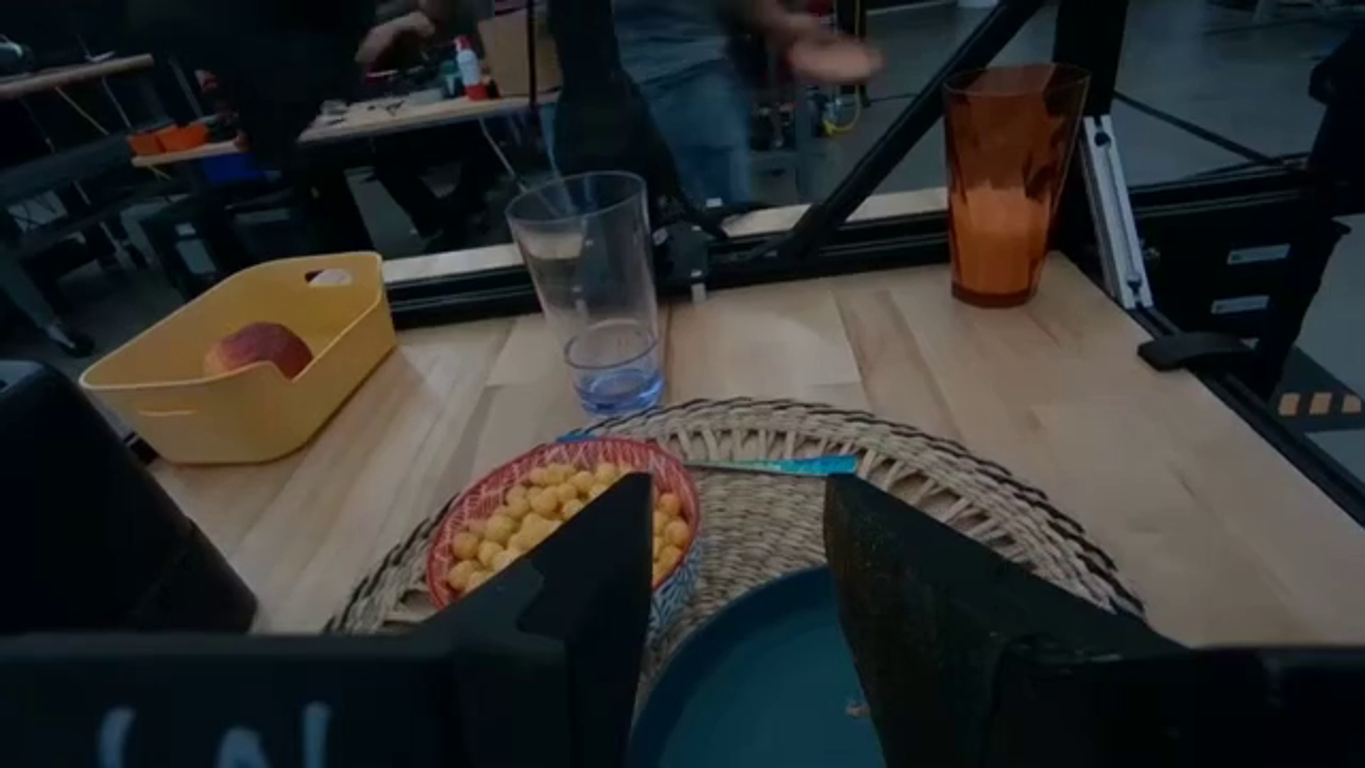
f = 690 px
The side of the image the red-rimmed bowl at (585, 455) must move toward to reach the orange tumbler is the right.
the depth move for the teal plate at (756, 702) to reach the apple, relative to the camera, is farther
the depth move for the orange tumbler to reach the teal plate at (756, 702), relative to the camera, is closer
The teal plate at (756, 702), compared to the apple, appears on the right side in the image.
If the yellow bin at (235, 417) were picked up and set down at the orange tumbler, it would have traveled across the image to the right.
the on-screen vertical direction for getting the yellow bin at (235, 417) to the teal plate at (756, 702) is down
